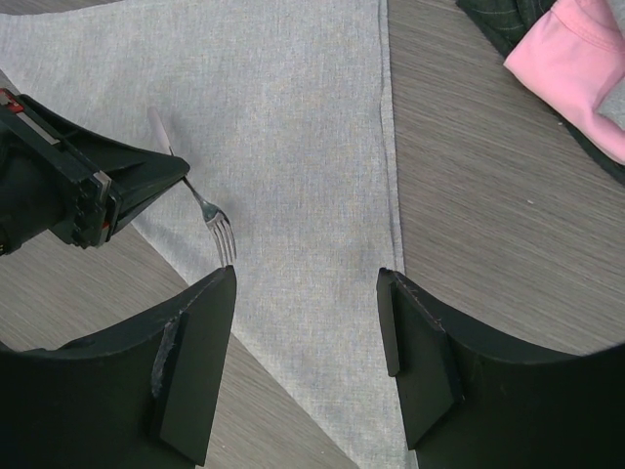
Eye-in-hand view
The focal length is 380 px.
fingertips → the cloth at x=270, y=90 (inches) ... 10.1
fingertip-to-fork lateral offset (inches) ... left by 3.2
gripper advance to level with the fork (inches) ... 5.5
